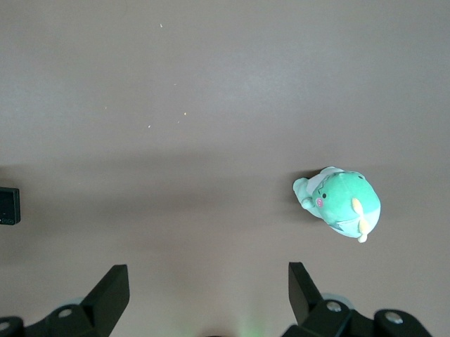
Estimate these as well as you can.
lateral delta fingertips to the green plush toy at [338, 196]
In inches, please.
7.6 right
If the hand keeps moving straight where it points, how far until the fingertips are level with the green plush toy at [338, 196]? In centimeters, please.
26.9
